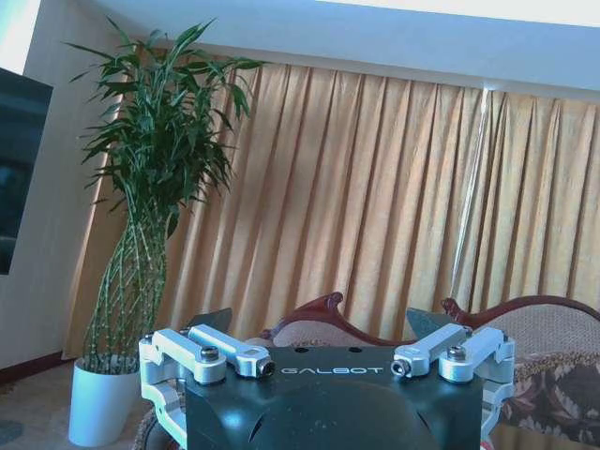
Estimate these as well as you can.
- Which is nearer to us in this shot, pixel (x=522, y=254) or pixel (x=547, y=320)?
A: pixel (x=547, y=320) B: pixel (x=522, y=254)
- A
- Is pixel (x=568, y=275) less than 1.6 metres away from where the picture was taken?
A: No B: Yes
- A
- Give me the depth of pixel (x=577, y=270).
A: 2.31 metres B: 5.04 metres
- A
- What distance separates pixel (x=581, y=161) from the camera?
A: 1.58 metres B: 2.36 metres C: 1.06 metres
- B
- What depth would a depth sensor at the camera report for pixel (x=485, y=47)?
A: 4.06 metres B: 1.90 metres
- B
